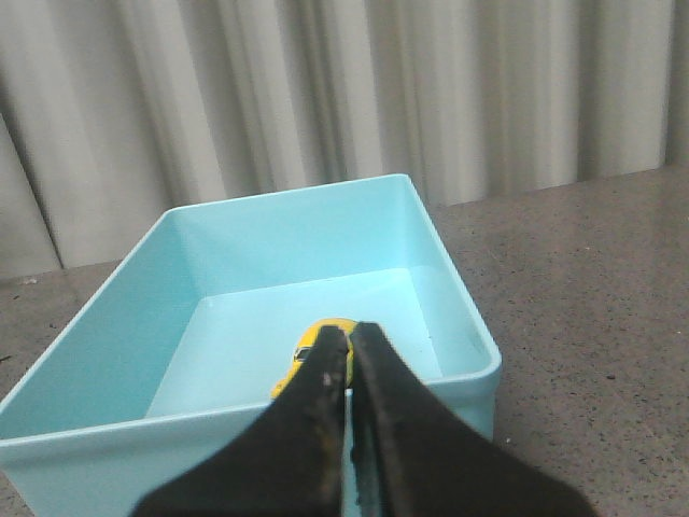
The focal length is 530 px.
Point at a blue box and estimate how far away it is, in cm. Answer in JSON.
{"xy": [301, 242], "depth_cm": 52.5}
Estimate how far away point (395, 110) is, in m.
0.675
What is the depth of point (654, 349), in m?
0.398
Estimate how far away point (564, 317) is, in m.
0.450
